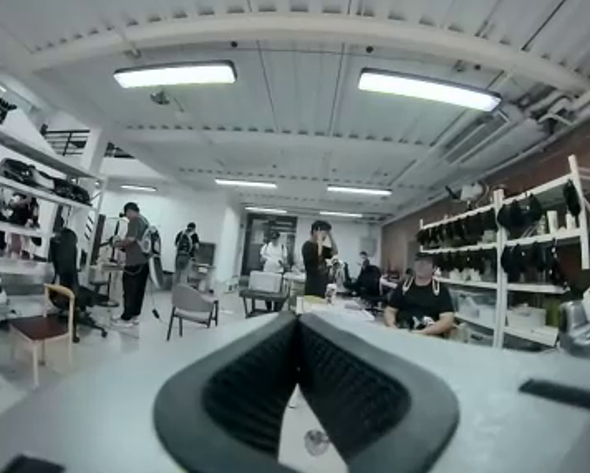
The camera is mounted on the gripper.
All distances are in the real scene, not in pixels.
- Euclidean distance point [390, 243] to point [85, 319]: 5.55 m
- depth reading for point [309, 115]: 2.82 m
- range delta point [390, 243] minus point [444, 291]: 3.23 m
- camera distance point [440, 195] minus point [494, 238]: 1.88 m
